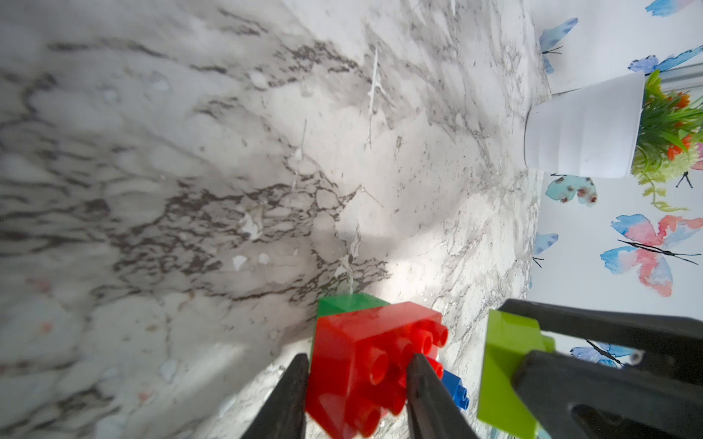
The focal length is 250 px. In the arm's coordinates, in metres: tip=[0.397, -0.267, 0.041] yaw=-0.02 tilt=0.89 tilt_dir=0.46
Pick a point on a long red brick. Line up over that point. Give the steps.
Long red brick: pixel (365, 341)
Where the gripper would land: (354, 363)
Error right in the picture ≈ -0.010 m (as if seen from straight overhead; perspective puts the point's pixel right of the landing spot)
Error up in the picture ≈ 0.019 m
Picture right, in the arm's axes = (cos(yaw), sin(yaw)) = (cos(-0.02), sin(-0.02)) = (1.000, -0.020)
Picture up, in the arm's axes = (-sin(yaw), cos(yaw)) = (0.020, 1.000)
Move = error right × picture right + error up × picture up = -0.010 × (1.000, -0.020) + 0.019 × (0.020, 1.000) = (-0.010, 0.019) m
Goal = tip + move = (0.397, -0.267) + (-0.010, 0.019) = (0.387, -0.248) m
Length of the move = √((-0.010)² + 0.019²) = 0.021 m
Already lined up (within 0.02 m)? 0.021 ≥ 0.02, so no
